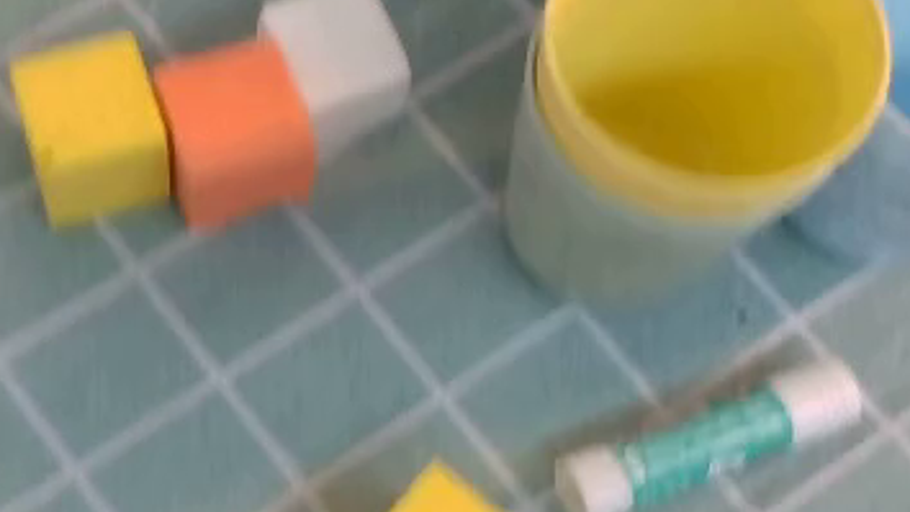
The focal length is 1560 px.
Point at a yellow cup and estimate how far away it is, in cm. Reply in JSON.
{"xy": [715, 34], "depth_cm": 39.6}
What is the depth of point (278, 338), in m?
0.434
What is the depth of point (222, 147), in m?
0.409
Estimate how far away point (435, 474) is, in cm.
38.8
